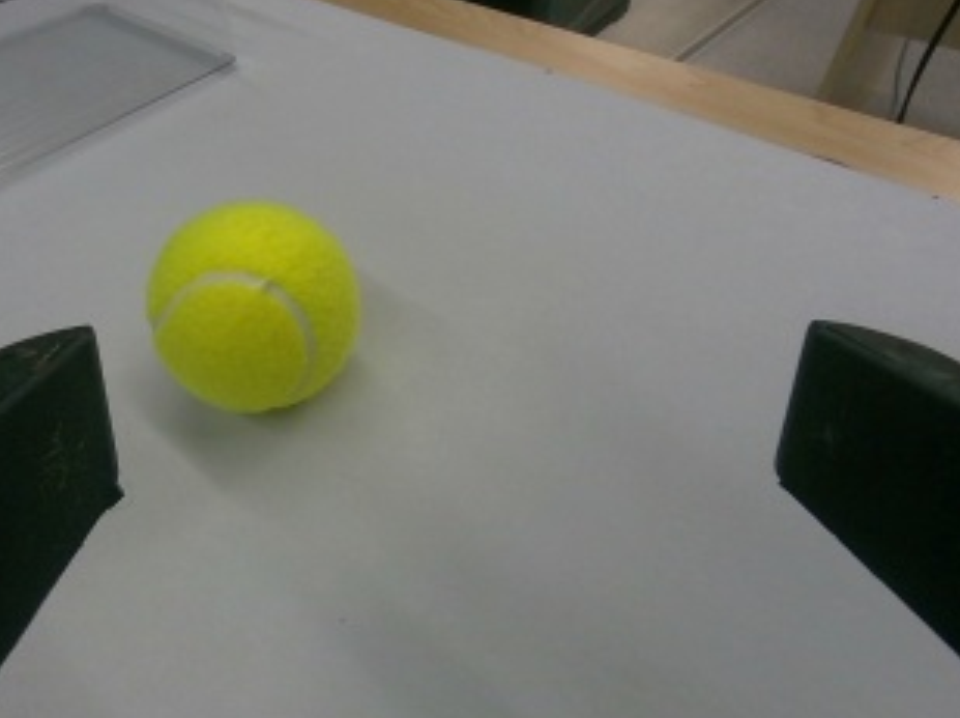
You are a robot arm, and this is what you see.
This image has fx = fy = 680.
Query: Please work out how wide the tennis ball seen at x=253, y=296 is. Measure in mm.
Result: 62 mm.
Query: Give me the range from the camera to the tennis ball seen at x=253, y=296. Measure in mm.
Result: 186 mm.
